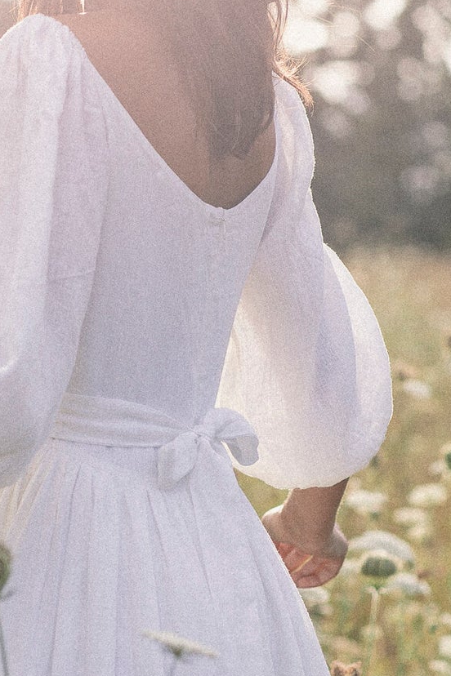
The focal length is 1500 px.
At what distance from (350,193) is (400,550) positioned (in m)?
20.4

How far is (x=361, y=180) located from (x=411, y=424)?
18.2m

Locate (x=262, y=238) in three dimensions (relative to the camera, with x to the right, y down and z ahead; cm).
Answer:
(4, -11, 169)

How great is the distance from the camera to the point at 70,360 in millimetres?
1324

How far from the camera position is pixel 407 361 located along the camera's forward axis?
5.96 meters

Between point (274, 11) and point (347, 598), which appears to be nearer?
point (274, 11)

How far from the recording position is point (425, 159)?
25.0m

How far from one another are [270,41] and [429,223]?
2039cm

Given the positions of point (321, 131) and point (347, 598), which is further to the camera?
point (321, 131)

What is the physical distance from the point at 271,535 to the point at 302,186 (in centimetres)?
47

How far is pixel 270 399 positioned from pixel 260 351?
60mm

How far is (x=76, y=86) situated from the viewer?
4.38 ft

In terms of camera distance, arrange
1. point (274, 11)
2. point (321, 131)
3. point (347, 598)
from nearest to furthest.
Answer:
point (274, 11) → point (347, 598) → point (321, 131)

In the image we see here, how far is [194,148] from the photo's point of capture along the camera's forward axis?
146 cm

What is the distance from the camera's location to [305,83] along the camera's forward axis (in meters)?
1.82

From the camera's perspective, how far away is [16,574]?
1.37 m

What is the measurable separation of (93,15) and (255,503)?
7.78 ft

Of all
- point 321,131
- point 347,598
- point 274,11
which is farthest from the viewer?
point 321,131

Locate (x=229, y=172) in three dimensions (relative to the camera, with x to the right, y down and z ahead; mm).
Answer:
(3, -164, 1516)

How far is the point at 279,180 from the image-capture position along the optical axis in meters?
1.66

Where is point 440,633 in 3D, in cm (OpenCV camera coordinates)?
(45, 61, 311)

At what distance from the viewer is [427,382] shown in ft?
16.8

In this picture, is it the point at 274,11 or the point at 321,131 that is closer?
the point at 274,11
